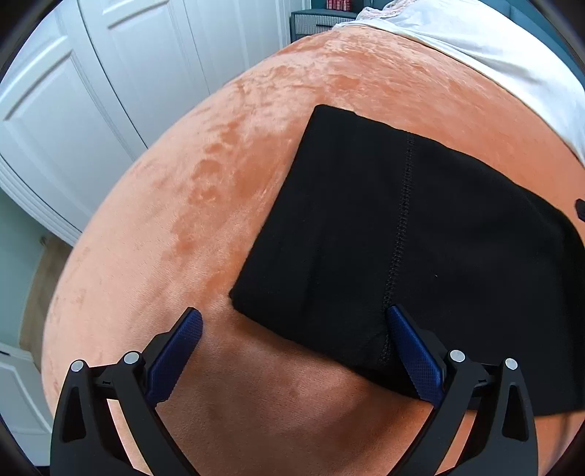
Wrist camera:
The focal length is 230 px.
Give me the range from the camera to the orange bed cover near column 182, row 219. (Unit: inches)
5.7 inches

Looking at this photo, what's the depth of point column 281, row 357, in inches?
4.2 inches

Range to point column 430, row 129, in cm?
19.3 centimetres

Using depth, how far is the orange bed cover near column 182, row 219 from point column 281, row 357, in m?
0.111 metres

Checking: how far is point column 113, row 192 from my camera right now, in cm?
16.6 centimetres

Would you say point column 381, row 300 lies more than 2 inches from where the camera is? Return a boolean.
True

